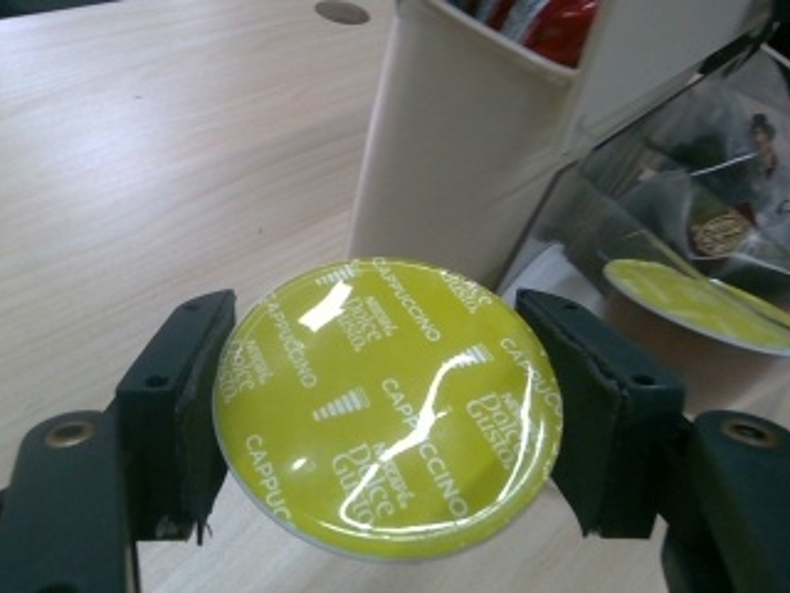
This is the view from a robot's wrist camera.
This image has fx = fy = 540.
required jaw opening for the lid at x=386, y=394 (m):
0.051
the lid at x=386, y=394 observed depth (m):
0.079
